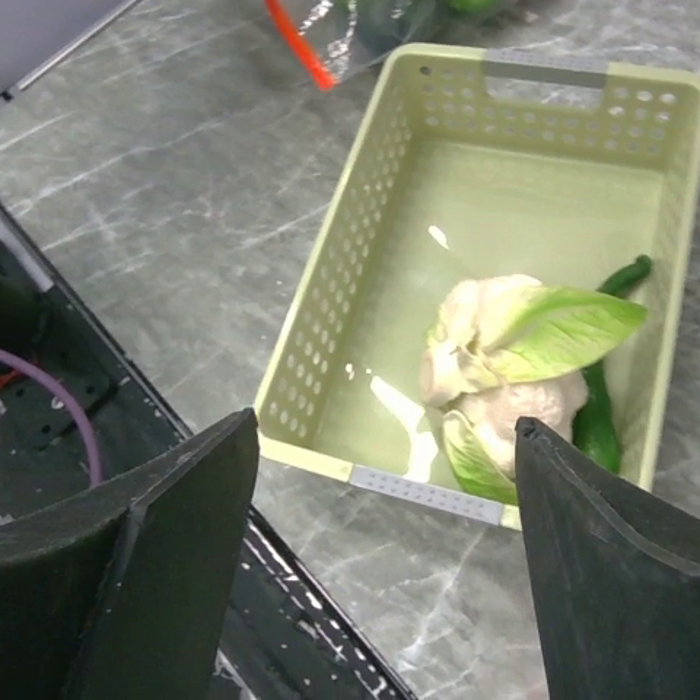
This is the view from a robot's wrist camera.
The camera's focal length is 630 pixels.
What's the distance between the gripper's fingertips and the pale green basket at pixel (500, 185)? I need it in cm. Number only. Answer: 36.3
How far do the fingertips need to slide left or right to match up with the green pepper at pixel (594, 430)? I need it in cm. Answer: 11.2 to the right
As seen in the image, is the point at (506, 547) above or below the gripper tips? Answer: below
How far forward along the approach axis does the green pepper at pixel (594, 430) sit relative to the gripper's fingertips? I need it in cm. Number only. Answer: 11.5
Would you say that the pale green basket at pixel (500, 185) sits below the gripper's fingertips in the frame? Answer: no
